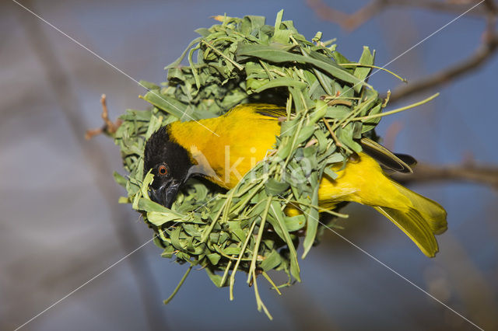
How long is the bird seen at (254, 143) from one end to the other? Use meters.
0.152 metres
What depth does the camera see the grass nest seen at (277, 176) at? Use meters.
0.211 metres
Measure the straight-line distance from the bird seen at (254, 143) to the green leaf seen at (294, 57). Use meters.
0.047 metres
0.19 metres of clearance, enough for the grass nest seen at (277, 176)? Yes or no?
yes
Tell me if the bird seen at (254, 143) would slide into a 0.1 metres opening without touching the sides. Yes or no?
yes
